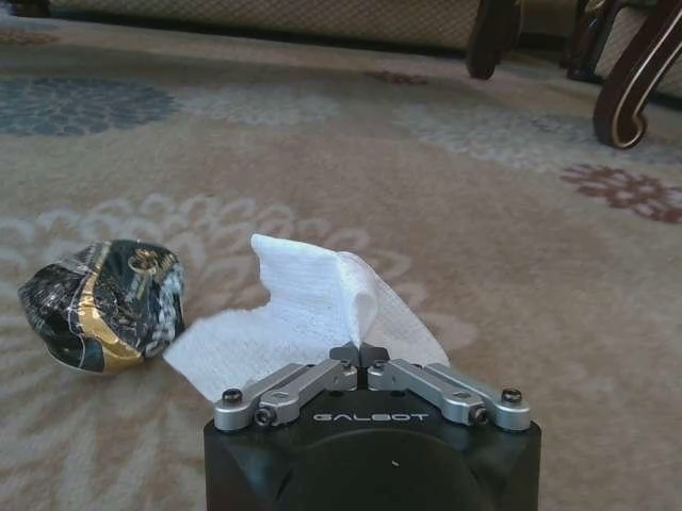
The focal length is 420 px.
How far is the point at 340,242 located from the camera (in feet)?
1.340

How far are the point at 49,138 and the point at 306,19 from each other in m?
1.335

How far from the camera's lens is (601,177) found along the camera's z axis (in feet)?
2.152

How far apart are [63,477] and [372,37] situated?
1.809 meters

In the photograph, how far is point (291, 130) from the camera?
2.277ft

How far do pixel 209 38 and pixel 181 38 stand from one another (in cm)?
11.3

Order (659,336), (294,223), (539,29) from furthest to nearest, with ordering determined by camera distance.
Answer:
(539,29) > (294,223) > (659,336)

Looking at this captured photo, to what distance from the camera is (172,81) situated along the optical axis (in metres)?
0.904

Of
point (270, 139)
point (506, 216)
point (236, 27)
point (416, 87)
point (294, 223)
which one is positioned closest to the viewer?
point (294, 223)

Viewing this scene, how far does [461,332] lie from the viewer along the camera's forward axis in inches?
12.46

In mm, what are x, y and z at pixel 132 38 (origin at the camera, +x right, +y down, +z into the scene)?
(-664, -719, 1352)

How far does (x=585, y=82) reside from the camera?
1.591 metres

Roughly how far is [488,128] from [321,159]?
42.5cm

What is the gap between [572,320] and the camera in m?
0.342

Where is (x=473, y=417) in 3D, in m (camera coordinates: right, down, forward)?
(0.043, 0.050, 0.130)

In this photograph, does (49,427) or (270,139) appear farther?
(270,139)

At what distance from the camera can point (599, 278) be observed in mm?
401

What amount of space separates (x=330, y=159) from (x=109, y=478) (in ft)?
1.580

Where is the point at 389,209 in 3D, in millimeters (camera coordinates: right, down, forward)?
(61, -57, 482)

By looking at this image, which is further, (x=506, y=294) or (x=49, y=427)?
(x=506, y=294)

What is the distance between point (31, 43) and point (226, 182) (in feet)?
3.464

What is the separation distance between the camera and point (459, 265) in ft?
1.300

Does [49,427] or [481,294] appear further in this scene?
[481,294]
